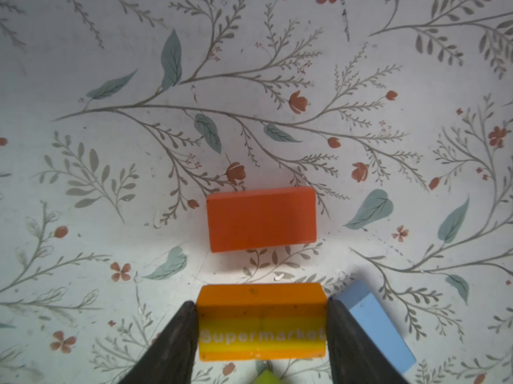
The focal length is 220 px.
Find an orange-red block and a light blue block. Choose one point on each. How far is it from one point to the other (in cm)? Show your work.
Orange-red block: pixel (261, 218), depth ~ 11.8 cm
Light blue block: pixel (373, 325), depth ~ 13.4 cm
Difference in the image plane ~ 9.5 cm
Depth difference = 13.4 - 11.8 = 1.6 cm
Total distance = sqrt(difference in the image plane**2 + depth difference**2) = sqrt(9.5**2 + 1.6**2) = 9.6 cm
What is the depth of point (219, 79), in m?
0.12
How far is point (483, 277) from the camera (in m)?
0.15
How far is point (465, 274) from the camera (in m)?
0.15
